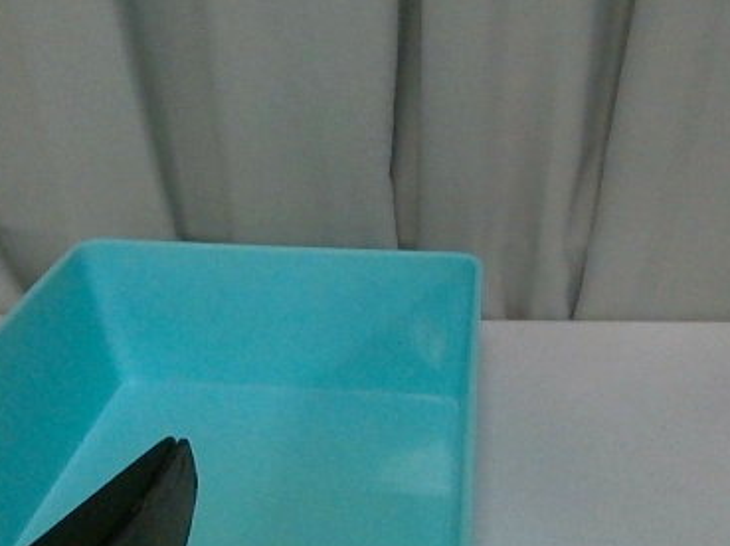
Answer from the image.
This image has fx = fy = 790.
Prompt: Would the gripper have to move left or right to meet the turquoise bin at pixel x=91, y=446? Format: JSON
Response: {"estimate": "left"}

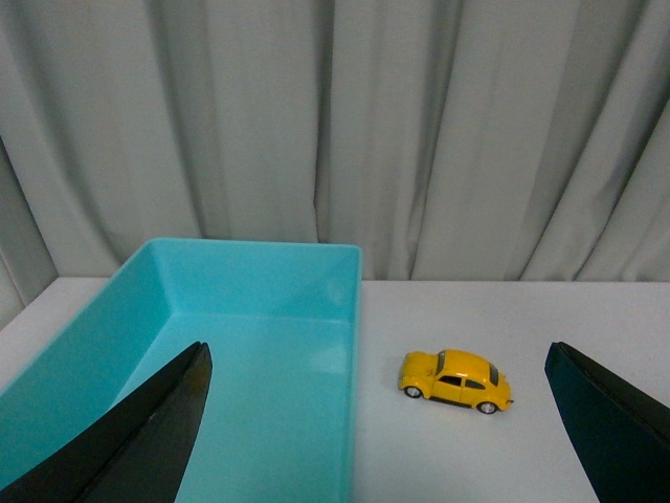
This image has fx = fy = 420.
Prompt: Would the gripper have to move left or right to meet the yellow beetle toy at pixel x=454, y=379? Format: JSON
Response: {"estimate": "right"}

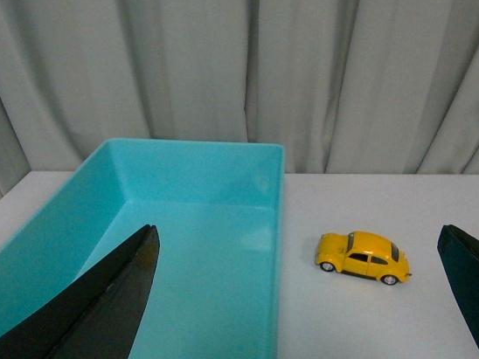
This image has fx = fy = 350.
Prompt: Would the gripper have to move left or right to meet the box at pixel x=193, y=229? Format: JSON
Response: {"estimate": "left"}

